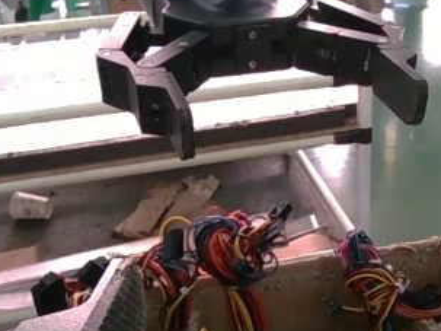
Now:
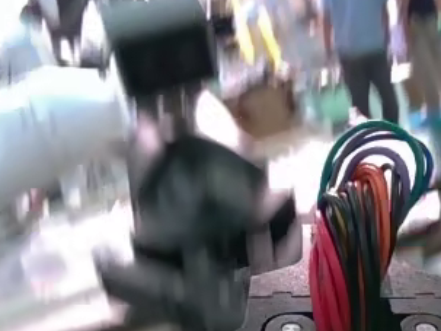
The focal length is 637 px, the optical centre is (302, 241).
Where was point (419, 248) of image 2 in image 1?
[332, 136]
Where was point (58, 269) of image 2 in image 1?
out of view
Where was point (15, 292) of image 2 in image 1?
out of view
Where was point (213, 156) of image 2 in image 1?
out of view
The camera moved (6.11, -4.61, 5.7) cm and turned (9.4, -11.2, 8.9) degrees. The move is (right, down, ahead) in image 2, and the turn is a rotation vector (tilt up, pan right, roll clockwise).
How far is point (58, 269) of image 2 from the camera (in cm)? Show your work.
Same point in image 1: out of view, so can't triangulate
Depth ≈ 144.0 cm
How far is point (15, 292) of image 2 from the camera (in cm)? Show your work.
Same point in image 1: out of view, so can't triangulate
Depth ≈ 138.4 cm
